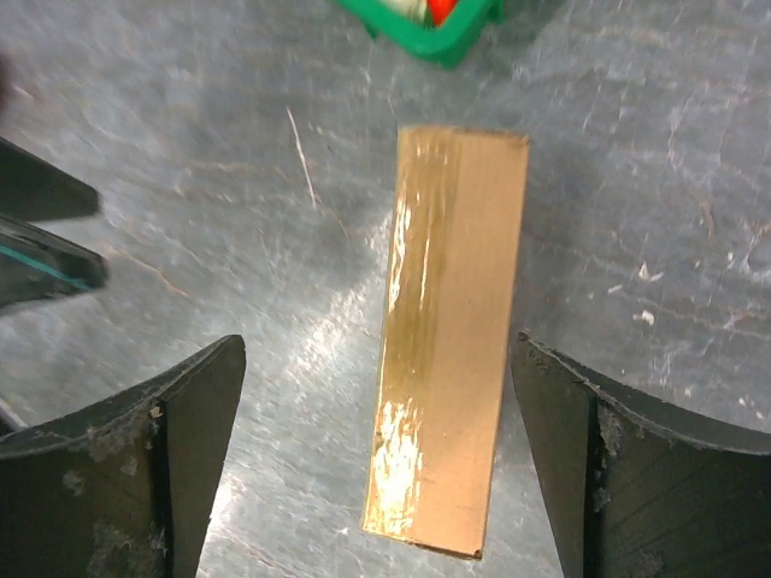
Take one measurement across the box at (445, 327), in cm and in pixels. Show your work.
Real size ~ 17.7 cm
Edges: (424, 547), (465, 130)
Apparent size = sqrt((465 - 424)**2 + (547 - 130)**2) = 419 px
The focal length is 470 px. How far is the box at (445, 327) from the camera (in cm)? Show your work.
Depth = focal length * real size / apparent size = 470 * 17.7 / 419 = 19.9 cm
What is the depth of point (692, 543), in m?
0.067
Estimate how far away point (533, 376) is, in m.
0.129
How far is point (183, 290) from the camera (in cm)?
34.2
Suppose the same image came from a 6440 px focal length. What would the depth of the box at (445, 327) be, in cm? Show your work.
Depth = focal length * real size / apparent size = 6440 * 17.7 / 419 = 272.0 cm
